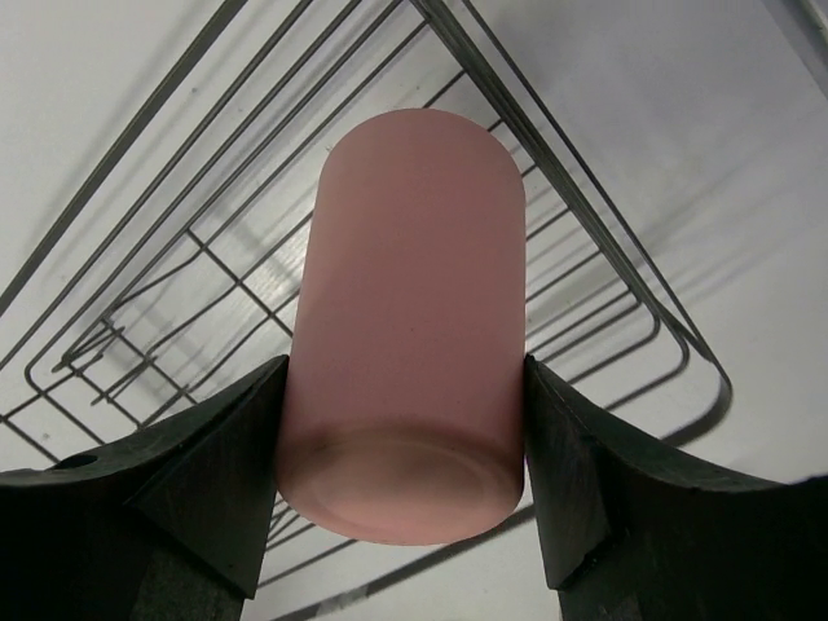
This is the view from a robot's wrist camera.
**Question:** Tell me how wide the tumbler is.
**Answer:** Around 6.2cm, I'd say.

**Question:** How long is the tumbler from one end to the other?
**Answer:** Looks like 12.7cm.

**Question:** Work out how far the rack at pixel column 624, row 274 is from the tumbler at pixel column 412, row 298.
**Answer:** 22.5cm

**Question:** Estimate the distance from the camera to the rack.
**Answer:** It's about 30.9cm away.

